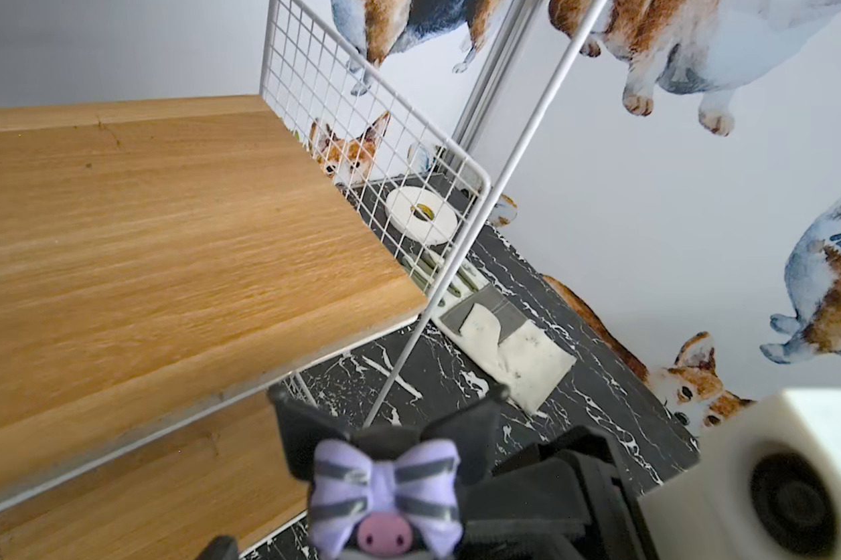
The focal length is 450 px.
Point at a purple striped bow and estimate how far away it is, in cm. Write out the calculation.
Position in the image: (361, 486)
Edge pixels: (310, 501), (455, 495)
Size in the image = √((455 − 310)² + (501 − 495)²) = 145 px
Real size ≈ 2.8 cm
Depth = focal length × real size ÷ size in the image = 450 × 2.8 ÷ 145 = 8.7 cm
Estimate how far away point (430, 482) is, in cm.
8.4
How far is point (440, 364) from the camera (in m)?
0.556
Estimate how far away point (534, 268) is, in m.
0.746
